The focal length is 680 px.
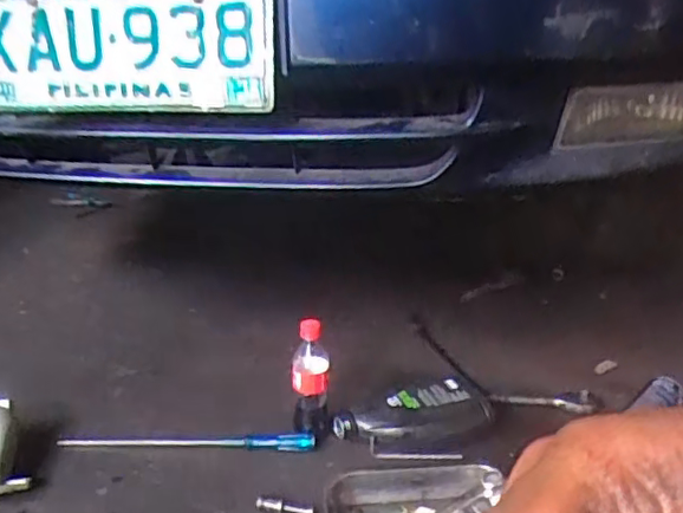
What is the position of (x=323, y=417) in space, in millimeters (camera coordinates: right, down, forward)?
(-28, 244, 1027)

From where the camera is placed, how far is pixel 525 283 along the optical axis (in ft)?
4.984

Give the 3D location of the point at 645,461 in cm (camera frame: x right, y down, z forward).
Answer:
(6.9, 4.7, 15.5)

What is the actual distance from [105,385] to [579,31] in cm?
96.0

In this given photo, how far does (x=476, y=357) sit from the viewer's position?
1.551 meters

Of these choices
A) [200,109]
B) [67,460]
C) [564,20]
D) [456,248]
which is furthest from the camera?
[456,248]

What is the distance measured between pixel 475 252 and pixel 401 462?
0.752 metres

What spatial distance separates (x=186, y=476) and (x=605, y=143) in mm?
726

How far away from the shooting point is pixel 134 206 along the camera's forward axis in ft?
5.103

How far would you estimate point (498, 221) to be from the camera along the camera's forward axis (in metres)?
1.539

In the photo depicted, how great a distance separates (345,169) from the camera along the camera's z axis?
0.835 meters

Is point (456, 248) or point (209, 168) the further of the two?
point (456, 248)

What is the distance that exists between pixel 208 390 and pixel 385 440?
360 mm

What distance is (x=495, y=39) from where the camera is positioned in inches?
38.42

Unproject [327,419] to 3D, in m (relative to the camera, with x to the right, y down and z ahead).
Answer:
(-0.021, 0.245, 1.027)

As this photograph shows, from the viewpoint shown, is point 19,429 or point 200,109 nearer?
point 200,109

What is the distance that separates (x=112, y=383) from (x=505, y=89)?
86.0 centimetres

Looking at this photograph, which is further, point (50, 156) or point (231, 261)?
point (231, 261)

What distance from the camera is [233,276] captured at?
1.692 metres

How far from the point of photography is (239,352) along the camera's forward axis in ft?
4.293

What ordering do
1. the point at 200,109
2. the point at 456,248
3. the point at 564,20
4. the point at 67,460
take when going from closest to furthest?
the point at 200,109
the point at 564,20
the point at 67,460
the point at 456,248

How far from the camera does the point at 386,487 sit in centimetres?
91.7

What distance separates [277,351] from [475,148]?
66.7 cm
